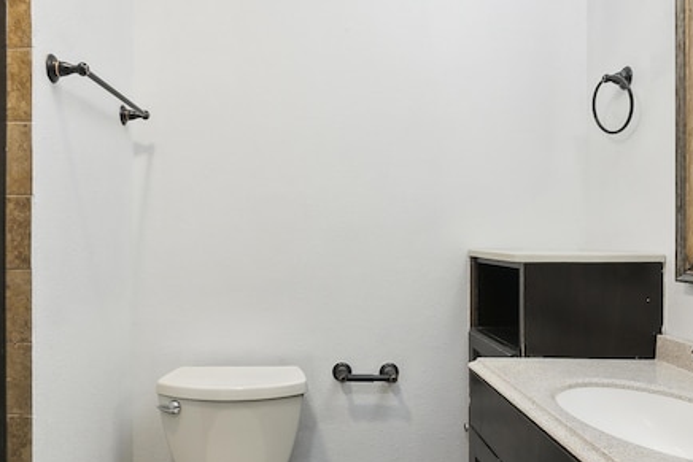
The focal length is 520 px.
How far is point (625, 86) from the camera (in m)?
1.435
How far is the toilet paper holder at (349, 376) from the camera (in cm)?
163.4
